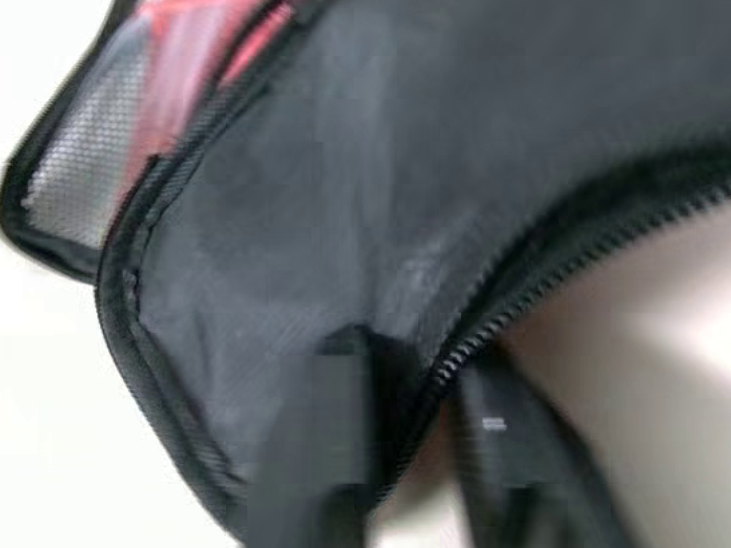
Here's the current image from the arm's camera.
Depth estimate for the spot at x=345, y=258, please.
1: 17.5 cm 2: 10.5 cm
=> 2: 10.5 cm
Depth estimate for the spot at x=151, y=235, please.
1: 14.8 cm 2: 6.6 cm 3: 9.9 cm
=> 1: 14.8 cm
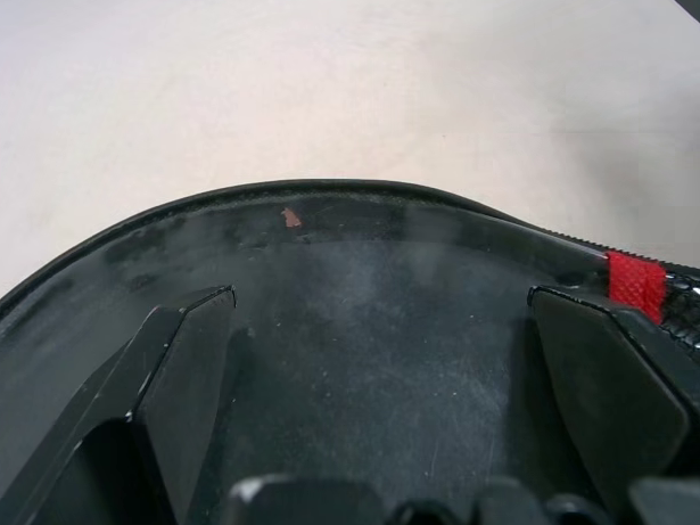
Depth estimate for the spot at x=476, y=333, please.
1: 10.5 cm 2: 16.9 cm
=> 1: 10.5 cm
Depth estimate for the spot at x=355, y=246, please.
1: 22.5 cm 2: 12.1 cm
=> 2: 12.1 cm
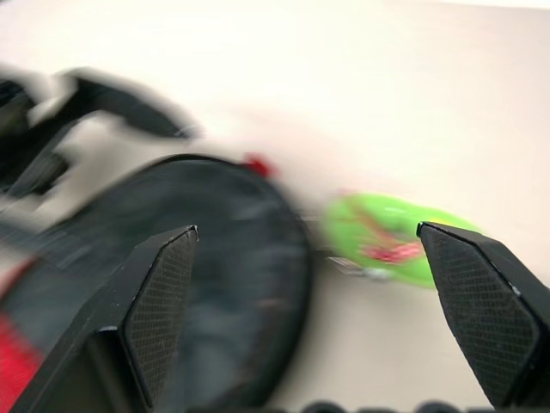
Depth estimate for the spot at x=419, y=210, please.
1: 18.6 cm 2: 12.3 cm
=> 1: 18.6 cm
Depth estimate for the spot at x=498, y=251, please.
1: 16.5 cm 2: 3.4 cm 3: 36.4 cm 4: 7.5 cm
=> 4: 7.5 cm
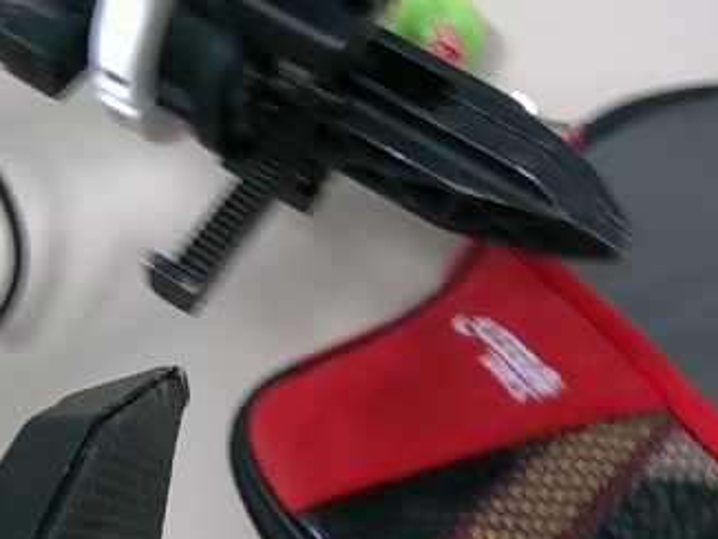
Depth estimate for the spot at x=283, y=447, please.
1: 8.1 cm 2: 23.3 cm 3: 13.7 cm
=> 2: 23.3 cm
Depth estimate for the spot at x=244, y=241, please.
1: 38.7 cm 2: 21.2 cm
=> 2: 21.2 cm
